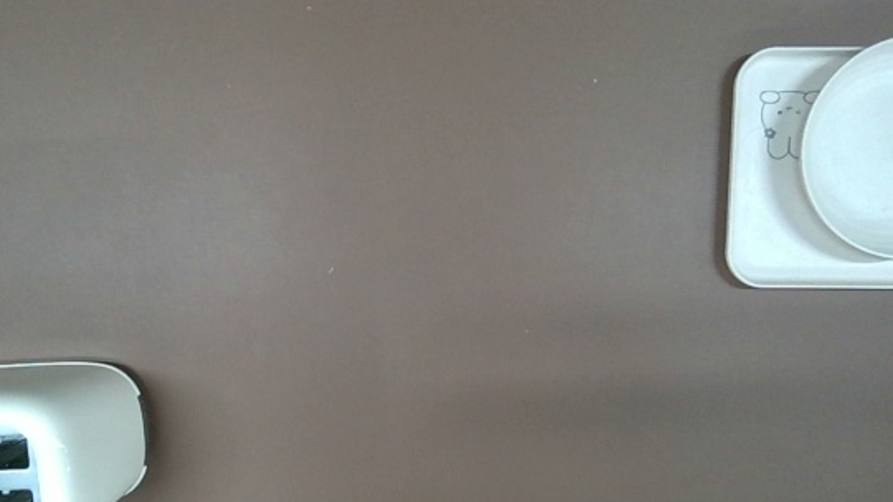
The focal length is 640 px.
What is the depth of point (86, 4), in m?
0.592
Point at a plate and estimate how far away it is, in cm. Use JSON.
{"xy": [860, 147], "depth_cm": 59.0}
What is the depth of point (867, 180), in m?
0.593
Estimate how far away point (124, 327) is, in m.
0.616
